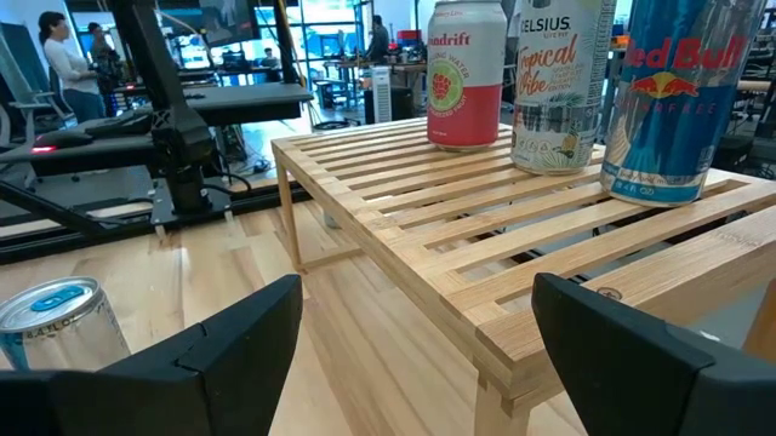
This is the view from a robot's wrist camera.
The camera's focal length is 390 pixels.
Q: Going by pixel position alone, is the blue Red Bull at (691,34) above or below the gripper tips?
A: Above.
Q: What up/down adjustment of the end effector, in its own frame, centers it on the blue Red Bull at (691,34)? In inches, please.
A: 2.9 in up.
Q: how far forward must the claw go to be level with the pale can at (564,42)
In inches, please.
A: 6.6 in.
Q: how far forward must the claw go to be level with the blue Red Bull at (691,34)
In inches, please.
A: 4.2 in.
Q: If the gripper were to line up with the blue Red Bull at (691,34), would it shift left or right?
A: Right.
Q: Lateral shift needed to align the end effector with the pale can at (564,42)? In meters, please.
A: 0.101 m to the right.
